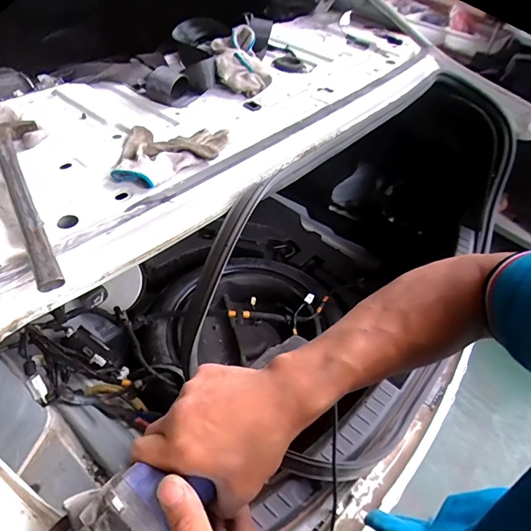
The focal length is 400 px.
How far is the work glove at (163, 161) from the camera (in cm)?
56.1
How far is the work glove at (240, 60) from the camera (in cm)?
81.1
